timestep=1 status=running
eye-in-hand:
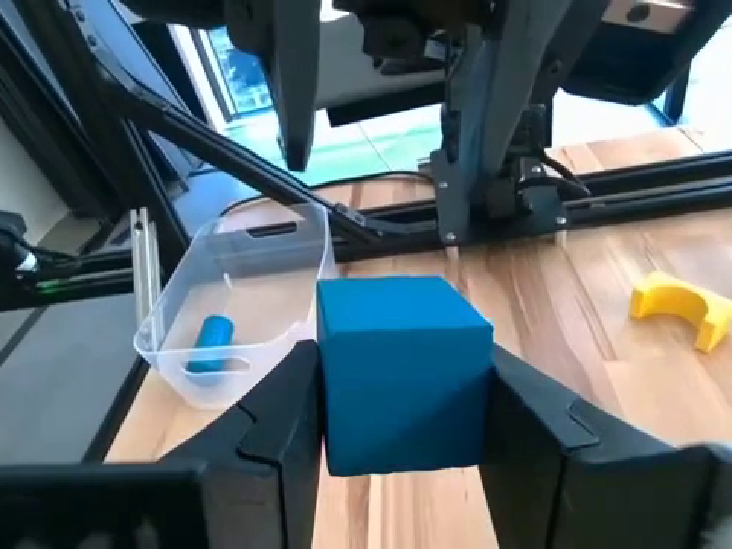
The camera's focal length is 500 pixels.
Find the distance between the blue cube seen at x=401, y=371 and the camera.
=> 0.086 metres
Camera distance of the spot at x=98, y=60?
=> 0.422 metres
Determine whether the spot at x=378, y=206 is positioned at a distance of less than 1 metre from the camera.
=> yes
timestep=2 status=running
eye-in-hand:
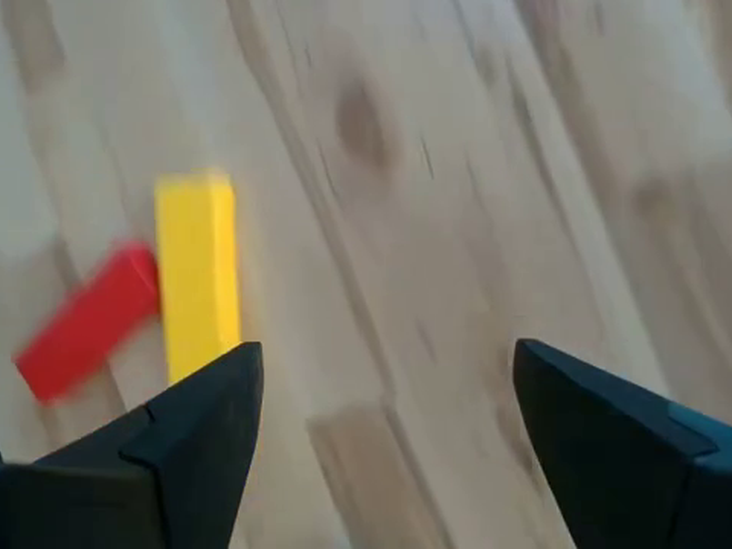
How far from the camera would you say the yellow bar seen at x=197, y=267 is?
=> 0.193 metres
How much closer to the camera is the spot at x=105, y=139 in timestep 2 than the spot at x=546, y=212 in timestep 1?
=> 0.282 metres
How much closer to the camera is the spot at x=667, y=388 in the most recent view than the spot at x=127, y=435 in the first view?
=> 0.250 metres
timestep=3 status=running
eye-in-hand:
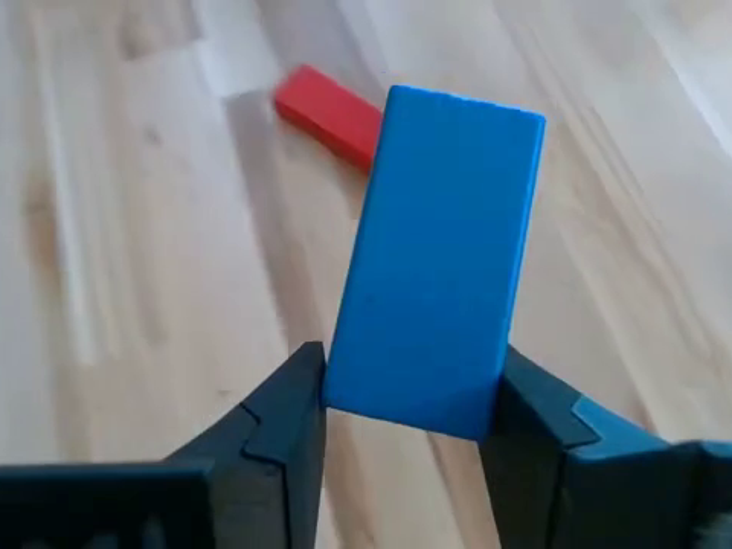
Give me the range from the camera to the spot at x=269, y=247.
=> 0.221 metres
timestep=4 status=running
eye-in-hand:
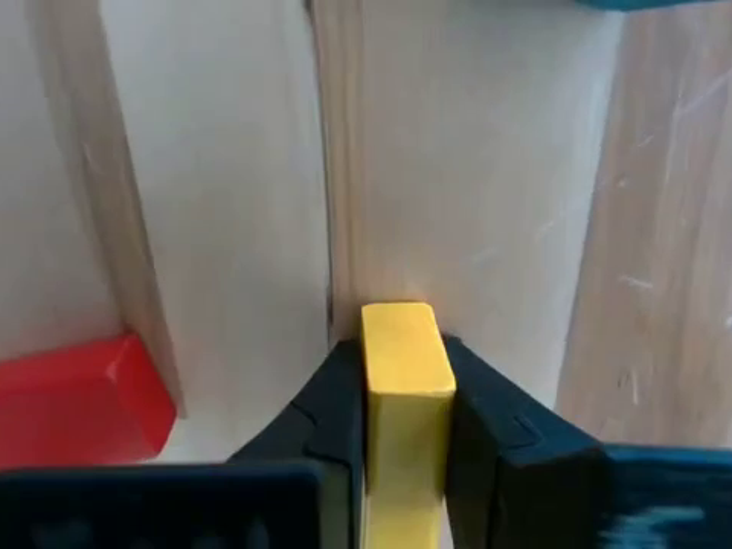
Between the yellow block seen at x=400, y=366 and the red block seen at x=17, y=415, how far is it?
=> 0.077 metres
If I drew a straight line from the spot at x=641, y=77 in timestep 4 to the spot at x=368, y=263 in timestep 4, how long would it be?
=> 0.055 metres
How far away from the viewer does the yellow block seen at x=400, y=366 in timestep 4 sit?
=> 0.083 metres
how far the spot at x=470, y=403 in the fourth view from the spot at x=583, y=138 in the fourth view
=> 0.049 metres
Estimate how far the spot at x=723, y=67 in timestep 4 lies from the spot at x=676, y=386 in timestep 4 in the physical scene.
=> 0.066 metres
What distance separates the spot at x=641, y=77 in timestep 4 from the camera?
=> 0.082 metres
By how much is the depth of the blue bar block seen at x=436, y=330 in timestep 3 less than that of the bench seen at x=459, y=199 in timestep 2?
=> 0.090 metres
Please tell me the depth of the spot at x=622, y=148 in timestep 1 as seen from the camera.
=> 0.601 metres
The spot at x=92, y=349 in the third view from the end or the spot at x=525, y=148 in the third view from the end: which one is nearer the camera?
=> the spot at x=525, y=148 in the third view from the end
